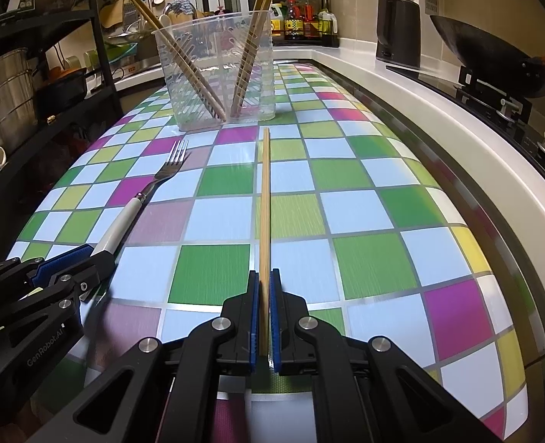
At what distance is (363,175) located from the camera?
19.5 centimetres

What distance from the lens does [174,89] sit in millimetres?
258

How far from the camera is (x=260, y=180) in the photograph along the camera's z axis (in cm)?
19.9

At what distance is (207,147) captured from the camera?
25.0 cm

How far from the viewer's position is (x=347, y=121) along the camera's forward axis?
0.275 meters

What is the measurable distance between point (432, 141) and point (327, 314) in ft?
0.820

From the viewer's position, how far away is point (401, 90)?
10.20 inches

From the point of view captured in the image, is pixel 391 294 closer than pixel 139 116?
Yes

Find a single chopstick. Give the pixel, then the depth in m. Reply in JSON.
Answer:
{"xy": [265, 207], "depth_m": 0.172}

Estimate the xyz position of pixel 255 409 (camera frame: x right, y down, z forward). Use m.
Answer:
(-0.007, 0.085, 0.082)

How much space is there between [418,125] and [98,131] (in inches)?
44.77

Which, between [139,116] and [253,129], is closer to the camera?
[253,129]

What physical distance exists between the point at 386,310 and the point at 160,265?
14.0 centimetres

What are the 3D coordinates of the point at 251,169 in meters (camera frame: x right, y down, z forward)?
(-0.019, -0.047, 0.210)

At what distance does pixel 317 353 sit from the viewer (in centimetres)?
6.5

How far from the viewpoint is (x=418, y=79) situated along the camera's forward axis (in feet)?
1.084

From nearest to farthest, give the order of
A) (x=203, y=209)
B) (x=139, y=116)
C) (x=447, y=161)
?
(x=203, y=209) < (x=447, y=161) < (x=139, y=116)

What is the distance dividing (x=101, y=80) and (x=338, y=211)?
152.8cm
